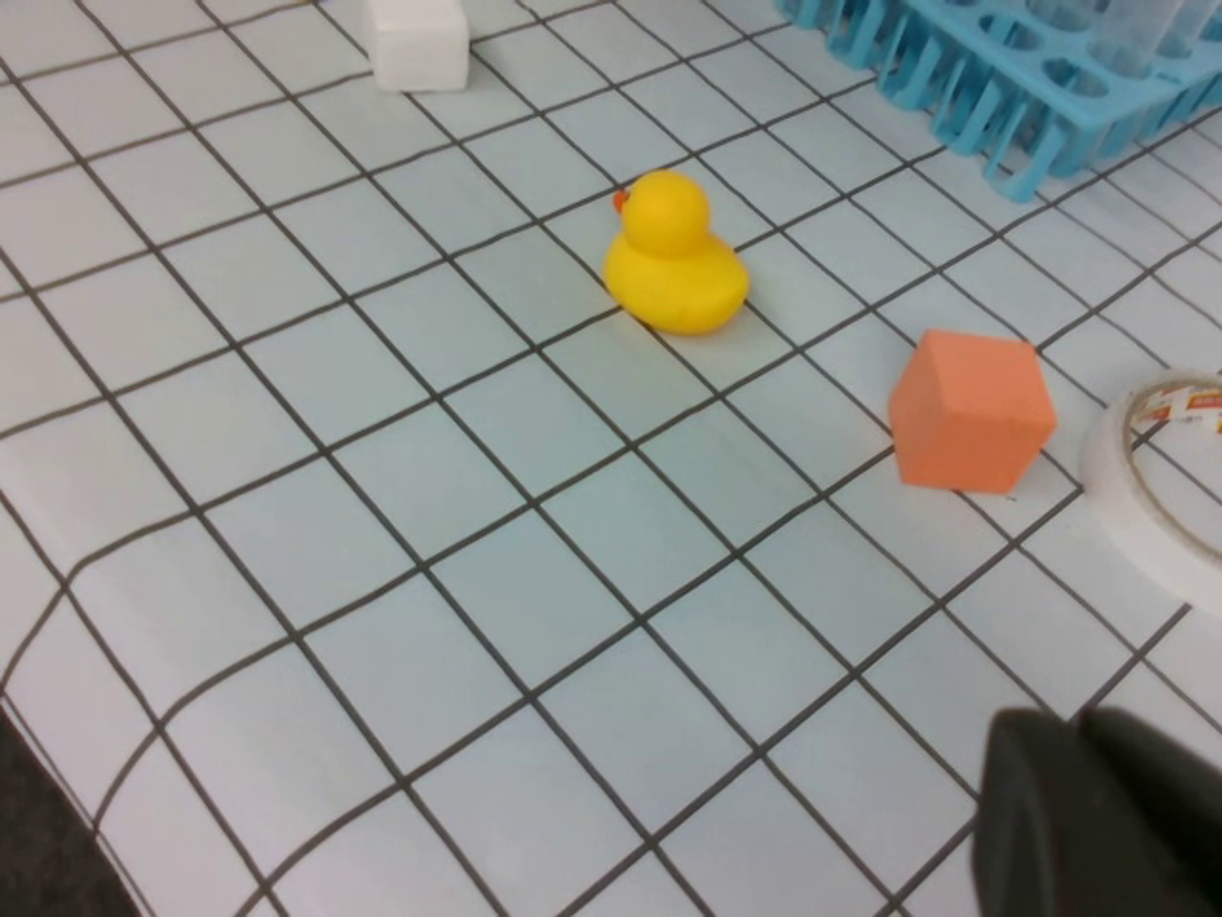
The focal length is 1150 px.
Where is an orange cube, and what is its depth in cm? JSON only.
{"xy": [974, 419], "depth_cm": 35.6}
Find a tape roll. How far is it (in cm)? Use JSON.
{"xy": [1186, 564], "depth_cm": 37.0}
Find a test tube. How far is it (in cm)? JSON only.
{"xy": [1131, 29], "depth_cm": 45.8}
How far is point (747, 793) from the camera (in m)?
0.304
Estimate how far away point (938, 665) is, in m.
0.341
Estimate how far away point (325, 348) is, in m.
0.369
